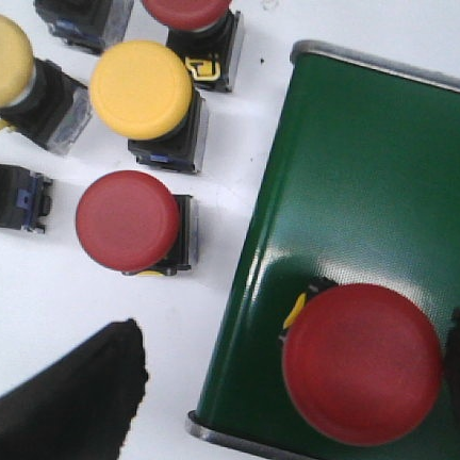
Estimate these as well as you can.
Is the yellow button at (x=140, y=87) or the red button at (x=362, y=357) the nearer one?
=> The red button is the nearer one.
